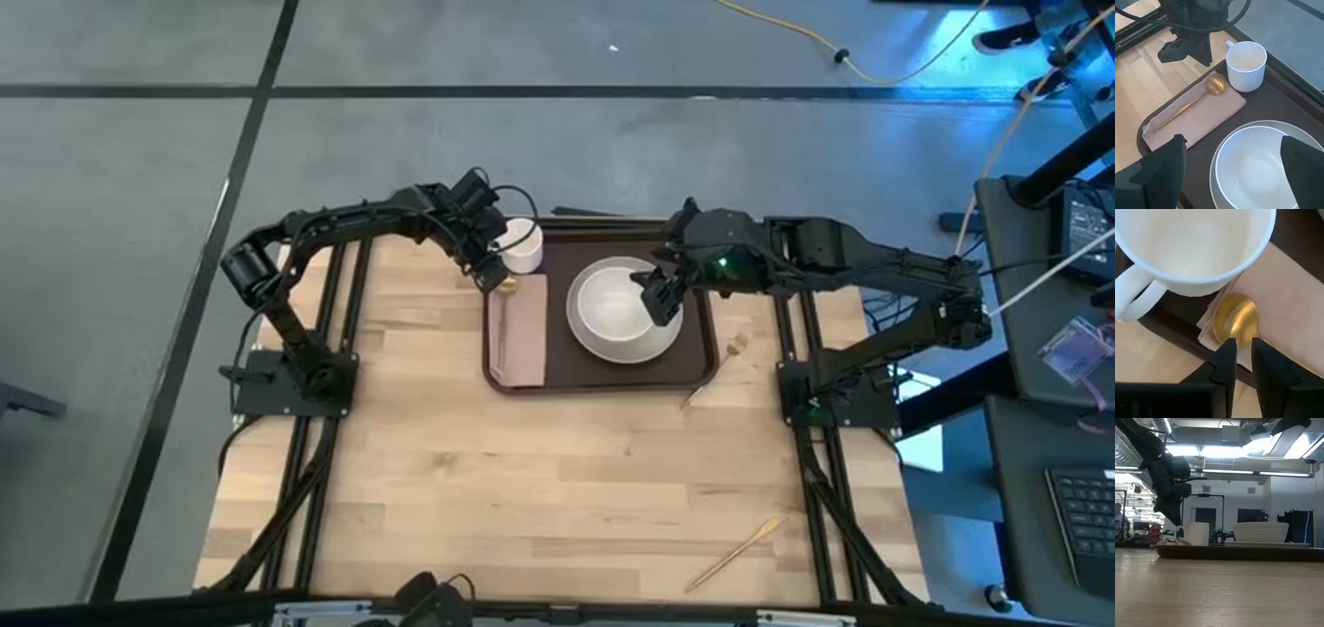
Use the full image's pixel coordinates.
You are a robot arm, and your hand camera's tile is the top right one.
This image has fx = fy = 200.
Prompt: Gripper needs to go left or right to reach the white bowl located at 1255,174?
Response: right

Prompt: How big a vertical shift, in the gripper's frame, aims the gripper at the white bowl located at 1255,174, in meters? Number only. Positive means up.
Response: -0.188

Prompt: How far does the arm still need to advance before the fingertips are even with the white bowl located at 1255,174, in meters? Number only.
Response: 0.222

Prompt: By how much should the gripper move forward to bring its tips level with the gold spoon located at 1216,84, in meters? Number only.
Response: 0.397

Prompt: Which way is the gold spoon located at 1216,84 from the fingertips, left or right, and how far, in meters? Number only. Use signs: + is right.
Response: -0.003

